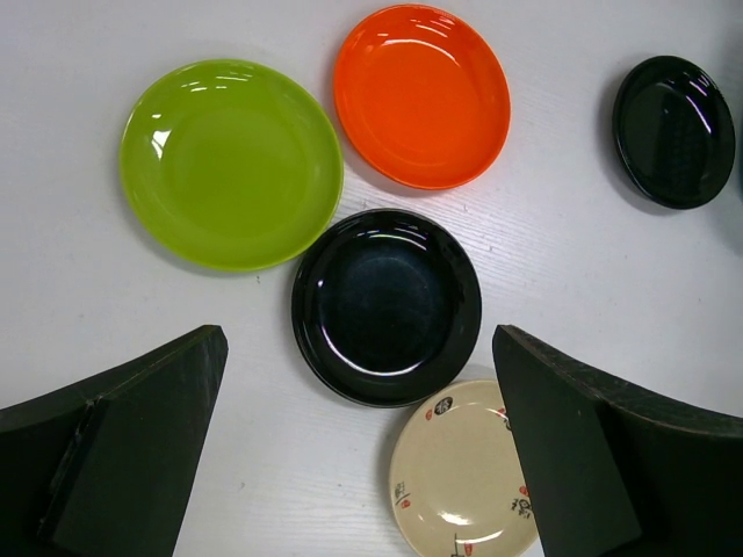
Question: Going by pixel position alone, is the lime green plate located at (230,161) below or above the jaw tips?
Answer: Above.

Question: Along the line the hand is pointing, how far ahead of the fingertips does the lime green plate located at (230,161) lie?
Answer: About 8 inches.

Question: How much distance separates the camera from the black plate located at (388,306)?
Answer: About 14 inches.

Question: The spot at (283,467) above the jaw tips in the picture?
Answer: No.

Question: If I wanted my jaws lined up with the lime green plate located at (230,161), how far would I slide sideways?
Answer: Left 4 inches.

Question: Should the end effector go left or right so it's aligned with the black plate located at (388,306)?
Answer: Right.

